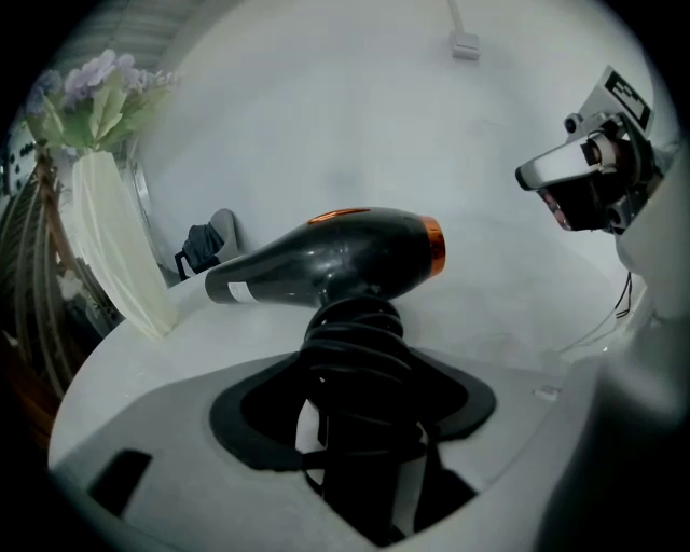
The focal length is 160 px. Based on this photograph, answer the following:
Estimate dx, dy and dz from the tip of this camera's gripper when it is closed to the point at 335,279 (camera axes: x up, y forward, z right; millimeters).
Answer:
(49, 13, -17)

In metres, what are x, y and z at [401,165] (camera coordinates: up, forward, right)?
(0.362, 0.466, 0.179)

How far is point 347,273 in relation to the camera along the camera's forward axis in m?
0.122

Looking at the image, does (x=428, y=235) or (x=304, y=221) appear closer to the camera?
(x=428, y=235)

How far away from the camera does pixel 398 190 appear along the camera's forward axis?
51.2cm

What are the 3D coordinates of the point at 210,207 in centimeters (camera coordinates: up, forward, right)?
(43.6, 83.0, -88.7)

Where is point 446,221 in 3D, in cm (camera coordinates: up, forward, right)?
(18.6, 50.6, 34.9)

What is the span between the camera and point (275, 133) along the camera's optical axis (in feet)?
1.684

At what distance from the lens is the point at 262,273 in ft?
0.452

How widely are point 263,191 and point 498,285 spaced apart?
0.883 m

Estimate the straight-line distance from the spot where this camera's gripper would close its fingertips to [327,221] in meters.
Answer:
0.102

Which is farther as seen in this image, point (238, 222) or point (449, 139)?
point (238, 222)

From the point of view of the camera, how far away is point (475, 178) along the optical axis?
40.1 cm

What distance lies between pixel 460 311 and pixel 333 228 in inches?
5.95

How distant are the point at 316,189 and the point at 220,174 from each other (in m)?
0.633

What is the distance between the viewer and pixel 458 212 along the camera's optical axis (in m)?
0.478

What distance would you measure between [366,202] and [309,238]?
1.676 ft

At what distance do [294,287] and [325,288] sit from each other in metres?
0.027

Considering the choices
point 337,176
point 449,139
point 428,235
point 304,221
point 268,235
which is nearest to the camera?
point 428,235

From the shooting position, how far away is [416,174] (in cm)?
46.4

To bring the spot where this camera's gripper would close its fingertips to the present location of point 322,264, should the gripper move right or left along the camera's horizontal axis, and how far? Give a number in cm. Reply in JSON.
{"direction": "left", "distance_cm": 2.7}

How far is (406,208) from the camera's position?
533 mm

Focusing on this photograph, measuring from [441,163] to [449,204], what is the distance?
0.454 ft

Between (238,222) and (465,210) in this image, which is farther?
(238,222)

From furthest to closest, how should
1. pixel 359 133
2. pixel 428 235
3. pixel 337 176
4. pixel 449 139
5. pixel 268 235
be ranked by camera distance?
1. pixel 268 235
2. pixel 337 176
3. pixel 359 133
4. pixel 449 139
5. pixel 428 235

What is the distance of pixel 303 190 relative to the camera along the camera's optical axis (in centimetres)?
61.9
